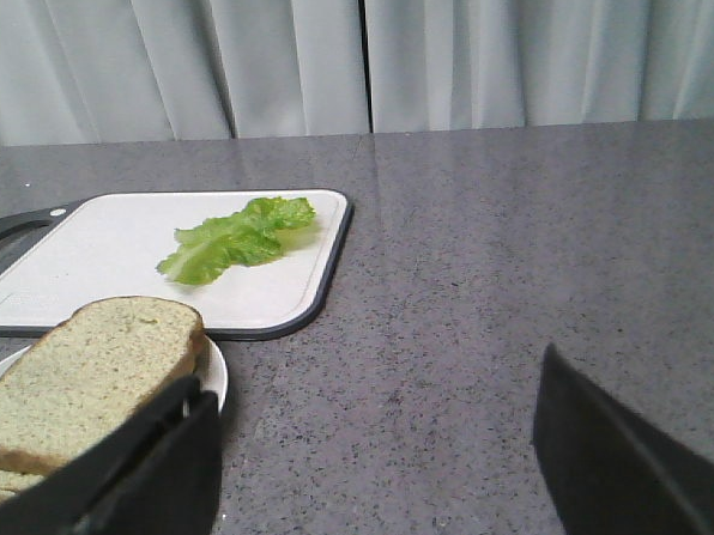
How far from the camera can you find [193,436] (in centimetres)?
10.3

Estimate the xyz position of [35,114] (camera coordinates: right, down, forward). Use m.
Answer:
(-0.458, -0.219, 0.846)

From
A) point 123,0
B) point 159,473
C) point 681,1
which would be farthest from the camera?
point 123,0

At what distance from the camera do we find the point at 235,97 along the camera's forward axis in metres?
0.79

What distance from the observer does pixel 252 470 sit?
34.2 centimetres

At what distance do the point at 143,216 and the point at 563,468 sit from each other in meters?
0.59

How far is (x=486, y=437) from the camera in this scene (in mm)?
346

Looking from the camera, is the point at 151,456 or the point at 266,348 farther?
the point at 266,348

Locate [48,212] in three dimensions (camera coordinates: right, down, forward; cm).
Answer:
(-33.5, -6.0, 64.9)

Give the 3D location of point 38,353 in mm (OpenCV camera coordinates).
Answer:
(-207, 56, 390)

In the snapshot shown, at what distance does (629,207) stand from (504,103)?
0.831 feet

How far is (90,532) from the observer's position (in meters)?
0.07

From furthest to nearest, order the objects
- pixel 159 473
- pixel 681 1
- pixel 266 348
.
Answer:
pixel 681 1 > pixel 266 348 > pixel 159 473

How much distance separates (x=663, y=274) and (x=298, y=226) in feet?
0.99

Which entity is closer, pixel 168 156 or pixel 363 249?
pixel 363 249

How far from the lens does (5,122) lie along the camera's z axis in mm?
861

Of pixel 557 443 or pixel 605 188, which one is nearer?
pixel 557 443

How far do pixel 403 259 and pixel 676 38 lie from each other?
1.479ft

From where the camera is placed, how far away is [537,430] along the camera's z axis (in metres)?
0.12

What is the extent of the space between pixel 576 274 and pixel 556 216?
10.1 cm

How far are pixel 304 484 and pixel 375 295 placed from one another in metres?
0.18

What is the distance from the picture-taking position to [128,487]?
8.1 centimetres

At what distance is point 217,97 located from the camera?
79.7 centimetres
